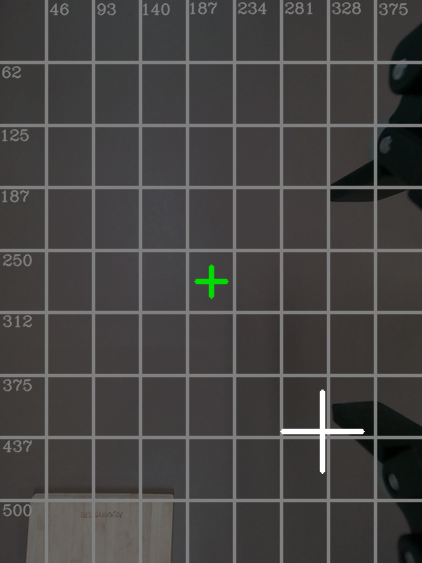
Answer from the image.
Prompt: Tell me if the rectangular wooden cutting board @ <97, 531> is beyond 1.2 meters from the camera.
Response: No.

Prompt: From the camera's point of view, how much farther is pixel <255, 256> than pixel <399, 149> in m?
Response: 0.519

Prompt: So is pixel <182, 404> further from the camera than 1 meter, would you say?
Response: No.

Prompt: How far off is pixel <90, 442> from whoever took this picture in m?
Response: 0.591

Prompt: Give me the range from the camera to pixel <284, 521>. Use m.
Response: 0.610

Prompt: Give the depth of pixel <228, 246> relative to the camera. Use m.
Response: 0.615

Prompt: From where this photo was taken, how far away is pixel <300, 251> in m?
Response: 0.623

